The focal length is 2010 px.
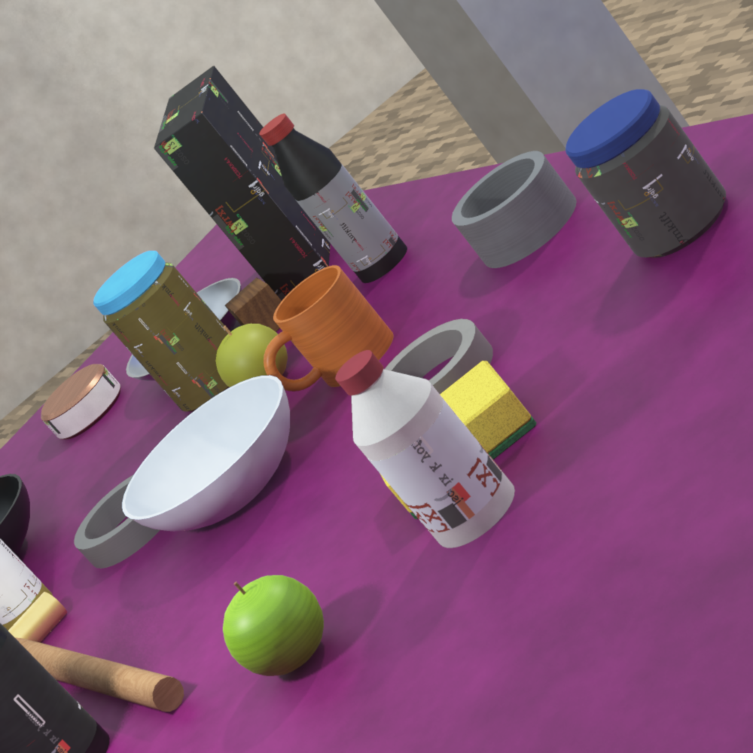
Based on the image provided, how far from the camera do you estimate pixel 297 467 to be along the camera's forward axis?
1641mm

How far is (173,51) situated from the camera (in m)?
4.61

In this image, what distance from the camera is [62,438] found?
2088 mm

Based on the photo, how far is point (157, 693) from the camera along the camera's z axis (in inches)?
56.20

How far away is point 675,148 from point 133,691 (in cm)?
55.6

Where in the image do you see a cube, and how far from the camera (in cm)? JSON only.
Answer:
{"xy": [255, 305], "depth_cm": 192.3}

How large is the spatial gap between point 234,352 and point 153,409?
0.22 metres

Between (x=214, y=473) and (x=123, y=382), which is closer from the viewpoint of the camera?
(x=214, y=473)

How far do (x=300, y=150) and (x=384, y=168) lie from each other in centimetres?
254.3

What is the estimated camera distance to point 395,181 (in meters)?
4.23

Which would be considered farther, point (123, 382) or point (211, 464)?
point (123, 382)

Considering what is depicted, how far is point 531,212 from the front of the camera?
65.50 inches

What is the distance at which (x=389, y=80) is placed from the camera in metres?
4.75

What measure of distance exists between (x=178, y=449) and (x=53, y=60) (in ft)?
9.75

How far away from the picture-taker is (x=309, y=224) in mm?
2010

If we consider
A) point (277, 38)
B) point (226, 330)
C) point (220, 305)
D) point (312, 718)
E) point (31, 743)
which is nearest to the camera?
point (312, 718)

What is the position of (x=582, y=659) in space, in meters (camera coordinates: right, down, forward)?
(0.118, 0.162, 1.152)

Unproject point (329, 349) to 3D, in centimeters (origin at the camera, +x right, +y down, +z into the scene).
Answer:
(-4.0, -2.3, 169.7)
